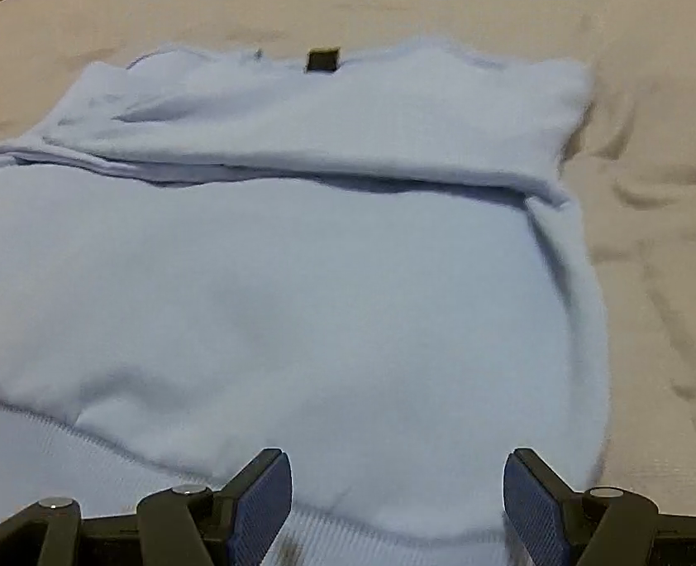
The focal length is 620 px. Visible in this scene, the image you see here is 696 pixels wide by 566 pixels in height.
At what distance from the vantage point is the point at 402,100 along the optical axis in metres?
0.47

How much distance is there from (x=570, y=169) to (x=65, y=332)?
0.32 m

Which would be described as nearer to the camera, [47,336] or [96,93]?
[47,336]

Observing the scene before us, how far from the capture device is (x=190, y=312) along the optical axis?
259 millimetres

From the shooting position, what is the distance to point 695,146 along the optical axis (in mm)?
407

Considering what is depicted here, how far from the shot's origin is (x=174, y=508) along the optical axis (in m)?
0.09

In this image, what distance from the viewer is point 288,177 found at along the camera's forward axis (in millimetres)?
387

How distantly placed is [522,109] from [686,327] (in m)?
0.25

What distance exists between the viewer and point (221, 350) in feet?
0.79

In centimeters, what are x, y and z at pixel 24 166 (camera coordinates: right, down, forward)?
(-25.0, -9.3, 42.2)

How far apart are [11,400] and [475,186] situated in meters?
0.27

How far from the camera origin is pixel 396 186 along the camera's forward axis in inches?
14.24

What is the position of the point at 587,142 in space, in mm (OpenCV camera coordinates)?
(176, -107, 427)

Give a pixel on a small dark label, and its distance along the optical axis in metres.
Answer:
(321, 59), 0.582 metres

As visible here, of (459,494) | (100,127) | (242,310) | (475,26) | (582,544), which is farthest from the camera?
(475,26)

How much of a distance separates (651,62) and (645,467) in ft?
1.41

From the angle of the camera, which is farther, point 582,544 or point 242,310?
point 242,310

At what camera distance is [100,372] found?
229mm
